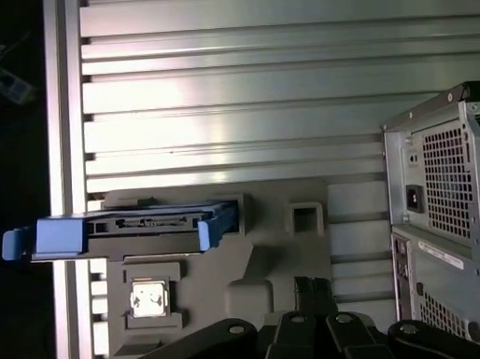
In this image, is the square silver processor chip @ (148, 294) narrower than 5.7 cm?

yes

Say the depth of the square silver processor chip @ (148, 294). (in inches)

about 13.5 in

